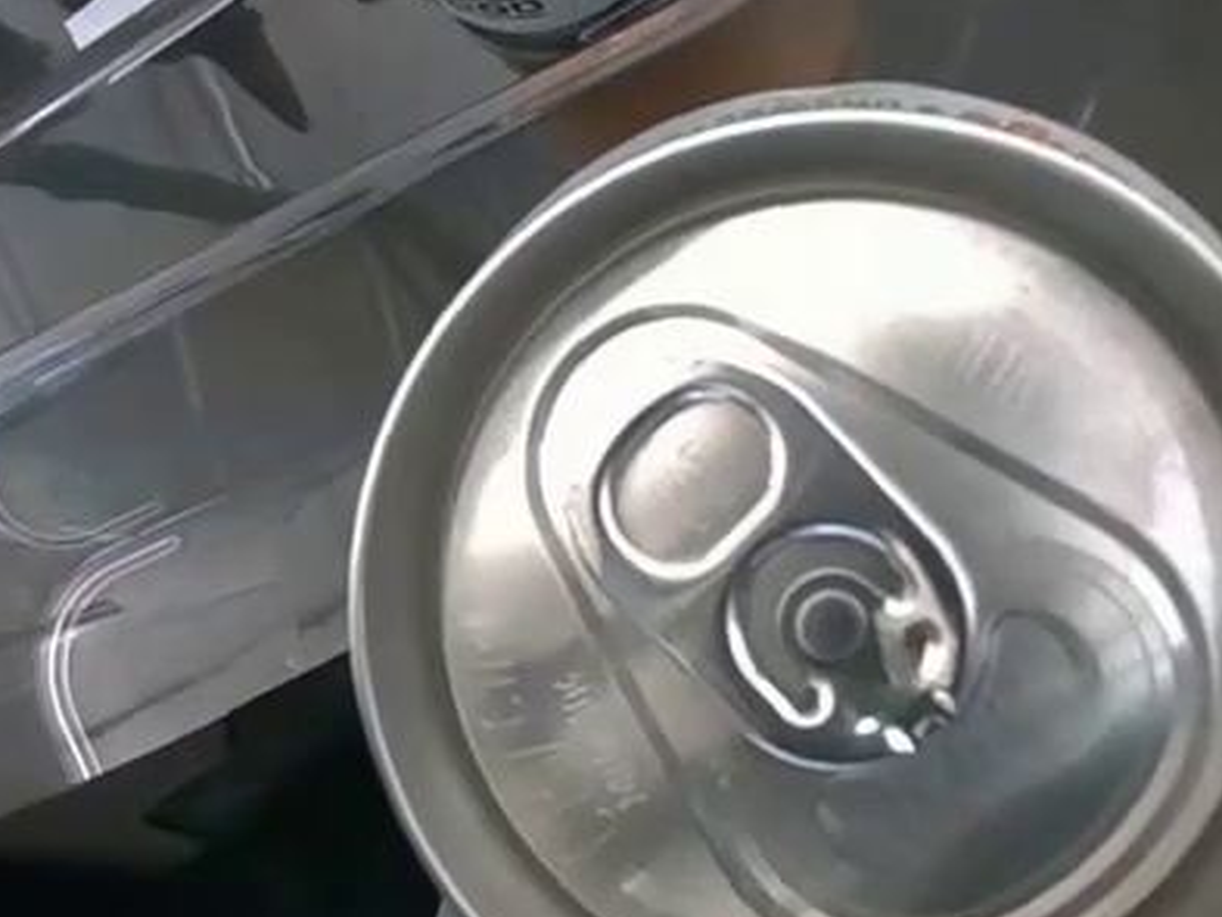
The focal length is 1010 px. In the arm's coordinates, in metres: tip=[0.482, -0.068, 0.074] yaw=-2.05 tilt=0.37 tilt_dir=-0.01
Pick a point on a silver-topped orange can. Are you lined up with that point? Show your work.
Silver-topped orange can: pixel (859, 589)
Going straight down, the gripper lands at: (832, 623)
Offset right in the image ≈ 0.004 m
Offset up in the image ≈ 0.011 m
Image right, in the arm's axes = (cos(yaw), sin(yaw)) = (cos(-2.05), sin(-2.05)) = (-0.461, -0.887)
Image up, in the arm's axes = (-sin(yaw), cos(yaw)) = (0.887, -0.461)
Move = offset right × image right + offset up × image up = 0.004 × (-0.461, -0.887) + 0.011 × (0.887, -0.461) = (0.008, -0.009) m
New position = tip + move = (0.482, -0.068) + (0.008, -0.009) = (0.490, -0.077) m
Distance to move = √(0.008² + (-0.009)²) = 0.012 m
Lined up (within 0.02 m)? 0.012 < 0.02, so yes
